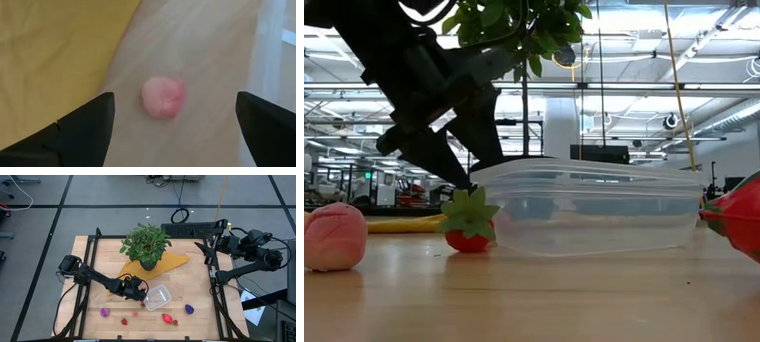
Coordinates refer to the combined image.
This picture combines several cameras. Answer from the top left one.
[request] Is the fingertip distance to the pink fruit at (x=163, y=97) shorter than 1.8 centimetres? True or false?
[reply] False
